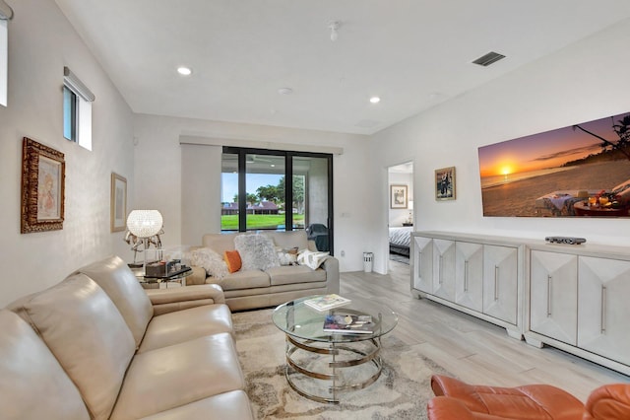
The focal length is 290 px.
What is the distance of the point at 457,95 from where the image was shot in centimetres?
379

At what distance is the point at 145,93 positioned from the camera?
3.69 metres

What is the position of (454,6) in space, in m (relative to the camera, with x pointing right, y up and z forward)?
(1.02, 1.49, 2.14)

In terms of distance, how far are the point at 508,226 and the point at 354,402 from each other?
8.45 ft

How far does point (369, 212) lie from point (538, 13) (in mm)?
3965

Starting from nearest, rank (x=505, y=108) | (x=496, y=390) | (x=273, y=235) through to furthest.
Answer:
1. (x=496, y=390)
2. (x=505, y=108)
3. (x=273, y=235)

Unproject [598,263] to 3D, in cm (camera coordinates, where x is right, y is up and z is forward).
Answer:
(210, -40, 218)

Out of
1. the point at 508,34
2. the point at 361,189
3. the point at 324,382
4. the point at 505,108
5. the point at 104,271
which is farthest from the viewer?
the point at 361,189

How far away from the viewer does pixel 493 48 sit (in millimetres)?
2699

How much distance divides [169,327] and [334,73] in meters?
2.84

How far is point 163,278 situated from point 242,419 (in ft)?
6.46

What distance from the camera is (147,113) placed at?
446cm

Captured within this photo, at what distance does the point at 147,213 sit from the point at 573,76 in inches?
168

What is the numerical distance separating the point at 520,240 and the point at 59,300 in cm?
347

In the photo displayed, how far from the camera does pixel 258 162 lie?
519 cm

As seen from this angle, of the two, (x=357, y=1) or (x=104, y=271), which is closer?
(x=104, y=271)

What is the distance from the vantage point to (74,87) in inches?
91.7

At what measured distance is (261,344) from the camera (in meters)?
2.62

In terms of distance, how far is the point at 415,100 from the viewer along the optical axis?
3.97 m

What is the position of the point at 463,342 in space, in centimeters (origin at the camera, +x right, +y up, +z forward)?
(135, -121, 267)

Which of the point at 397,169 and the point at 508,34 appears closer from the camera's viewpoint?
the point at 508,34

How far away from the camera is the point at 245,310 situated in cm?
352

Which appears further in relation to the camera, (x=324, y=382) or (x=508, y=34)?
(x=508, y=34)
